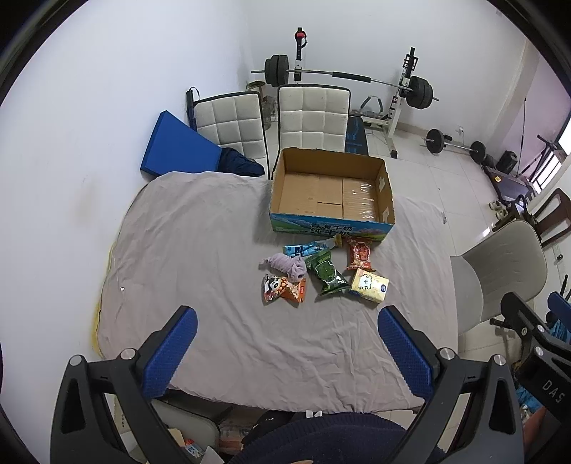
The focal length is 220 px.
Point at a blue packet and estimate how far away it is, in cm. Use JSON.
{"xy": [303, 249], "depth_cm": 56.3}
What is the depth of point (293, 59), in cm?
141.2
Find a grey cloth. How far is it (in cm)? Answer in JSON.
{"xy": [199, 250], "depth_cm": 57.6}
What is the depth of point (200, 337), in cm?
46.4
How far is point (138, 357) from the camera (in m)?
0.07
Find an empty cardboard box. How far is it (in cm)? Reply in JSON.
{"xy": [332, 192], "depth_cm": 66.4}
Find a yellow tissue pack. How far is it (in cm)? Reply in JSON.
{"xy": [370, 286], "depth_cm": 48.8}
